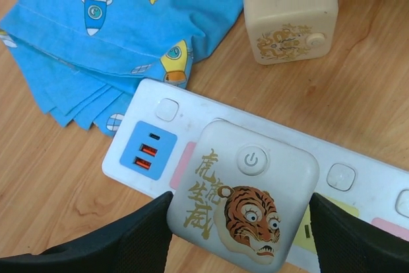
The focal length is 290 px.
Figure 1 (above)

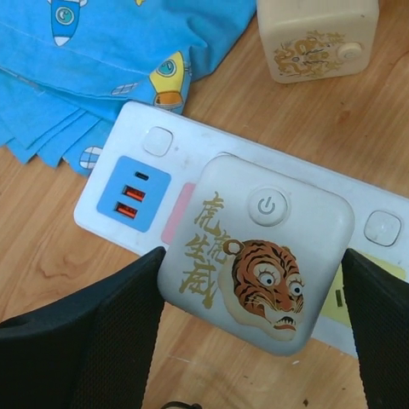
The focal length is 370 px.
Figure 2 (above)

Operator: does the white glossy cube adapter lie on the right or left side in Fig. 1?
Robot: Right.
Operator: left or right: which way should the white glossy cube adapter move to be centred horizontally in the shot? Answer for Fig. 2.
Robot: Left.
